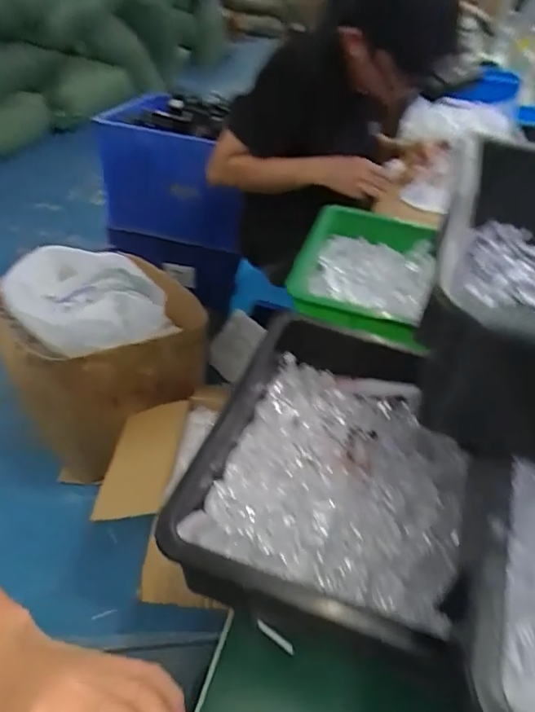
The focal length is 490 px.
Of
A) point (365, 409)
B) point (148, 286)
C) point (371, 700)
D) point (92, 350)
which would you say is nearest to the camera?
point (371, 700)

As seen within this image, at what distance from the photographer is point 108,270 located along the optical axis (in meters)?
1.218

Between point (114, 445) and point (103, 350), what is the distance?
10.55 inches

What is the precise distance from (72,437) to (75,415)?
7.1 centimetres

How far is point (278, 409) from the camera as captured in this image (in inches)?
18.26

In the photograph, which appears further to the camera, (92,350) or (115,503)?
(115,503)

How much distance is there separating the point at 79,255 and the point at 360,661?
3.586 feet

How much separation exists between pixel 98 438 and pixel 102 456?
0.049m

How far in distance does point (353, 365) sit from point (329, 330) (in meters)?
0.045

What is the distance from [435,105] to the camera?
1.195 meters

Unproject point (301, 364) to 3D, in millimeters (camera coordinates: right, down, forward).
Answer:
(34, 9, 496)

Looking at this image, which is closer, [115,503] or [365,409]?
[365,409]

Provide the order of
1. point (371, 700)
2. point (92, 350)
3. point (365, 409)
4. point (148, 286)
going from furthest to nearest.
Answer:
point (148, 286), point (92, 350), point (365, 409), point (371, 700)

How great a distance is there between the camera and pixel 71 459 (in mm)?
1306

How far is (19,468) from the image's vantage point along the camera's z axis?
1.373 metres

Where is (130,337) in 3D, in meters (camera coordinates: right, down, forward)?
(-0.321, -0.043, 1.146)

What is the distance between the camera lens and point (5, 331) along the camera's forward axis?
4.292 ft

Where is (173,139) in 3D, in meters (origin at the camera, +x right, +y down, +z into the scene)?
(-0.267, -0.614, 1.393)

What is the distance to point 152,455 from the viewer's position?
1233 mm

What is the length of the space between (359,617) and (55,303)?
3.624 ft

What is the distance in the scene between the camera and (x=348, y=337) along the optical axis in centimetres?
48.3

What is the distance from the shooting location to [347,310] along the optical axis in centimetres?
52.0

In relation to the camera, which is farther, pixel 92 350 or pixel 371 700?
pixel 92 350
